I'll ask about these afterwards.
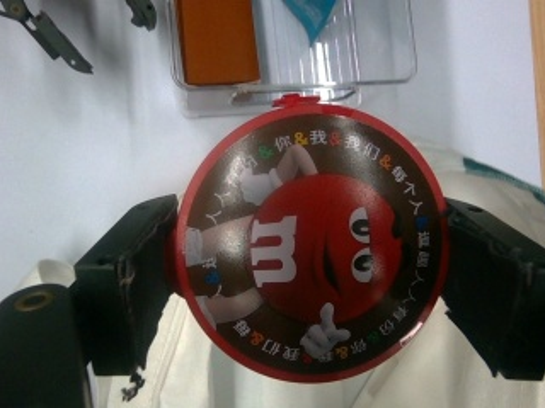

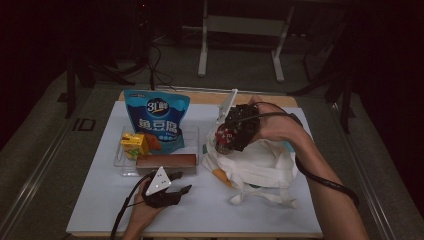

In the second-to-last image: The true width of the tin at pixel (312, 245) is 6 cm.
